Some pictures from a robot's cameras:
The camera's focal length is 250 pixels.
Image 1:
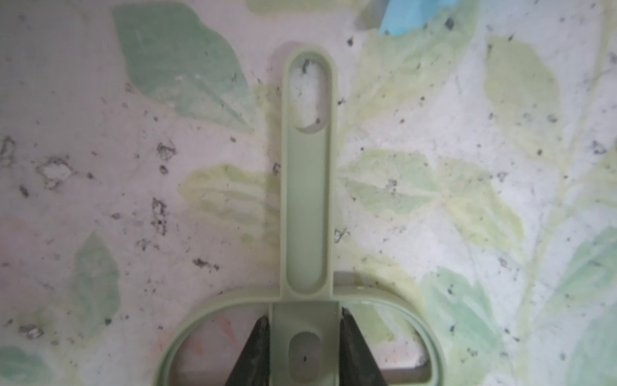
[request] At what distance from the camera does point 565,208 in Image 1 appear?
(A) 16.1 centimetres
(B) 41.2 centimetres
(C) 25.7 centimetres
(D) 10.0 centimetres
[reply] D
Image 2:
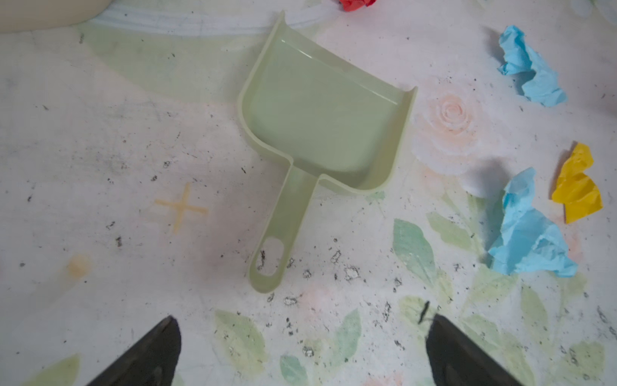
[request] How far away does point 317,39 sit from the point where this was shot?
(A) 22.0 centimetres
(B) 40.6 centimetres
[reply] A
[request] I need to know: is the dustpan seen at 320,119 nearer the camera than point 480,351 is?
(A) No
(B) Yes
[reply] A
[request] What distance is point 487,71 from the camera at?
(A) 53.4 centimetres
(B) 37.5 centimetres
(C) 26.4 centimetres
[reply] C
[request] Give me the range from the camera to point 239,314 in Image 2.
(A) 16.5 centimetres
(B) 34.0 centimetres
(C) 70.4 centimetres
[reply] A
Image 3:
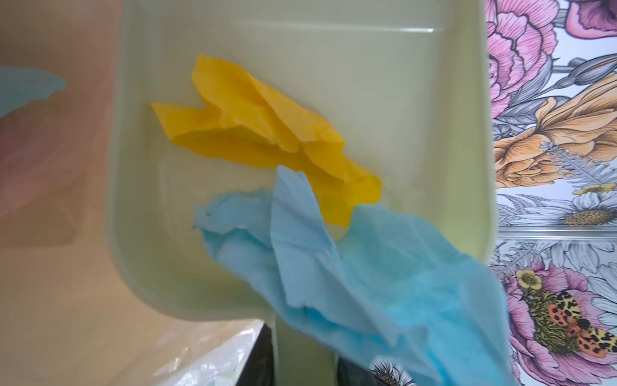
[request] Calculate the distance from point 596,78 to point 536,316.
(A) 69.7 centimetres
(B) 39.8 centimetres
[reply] A
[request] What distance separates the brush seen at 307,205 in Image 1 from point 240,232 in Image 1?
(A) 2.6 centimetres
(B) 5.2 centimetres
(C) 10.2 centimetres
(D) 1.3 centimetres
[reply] A
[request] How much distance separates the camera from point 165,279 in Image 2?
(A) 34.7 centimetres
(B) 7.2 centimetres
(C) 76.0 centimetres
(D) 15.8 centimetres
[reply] D
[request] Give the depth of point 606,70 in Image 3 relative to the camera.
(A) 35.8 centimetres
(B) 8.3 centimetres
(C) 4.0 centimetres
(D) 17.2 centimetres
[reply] A
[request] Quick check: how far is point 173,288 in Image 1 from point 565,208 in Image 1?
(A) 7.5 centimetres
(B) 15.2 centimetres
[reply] B
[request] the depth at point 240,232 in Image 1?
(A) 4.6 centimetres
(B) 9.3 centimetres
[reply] B
